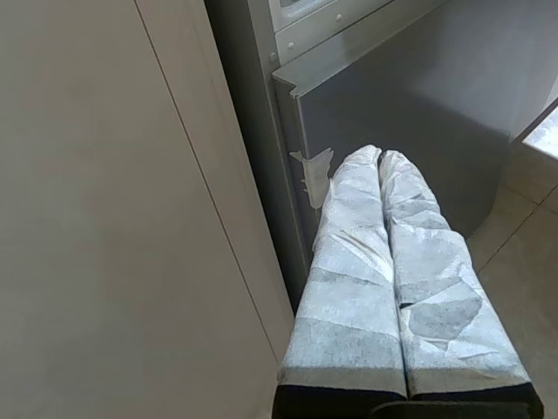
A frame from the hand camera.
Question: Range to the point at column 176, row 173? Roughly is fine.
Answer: Its depth is about 63 centimeters.

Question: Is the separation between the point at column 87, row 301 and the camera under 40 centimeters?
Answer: No

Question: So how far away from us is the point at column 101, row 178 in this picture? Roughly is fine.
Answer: 57 centimeters.

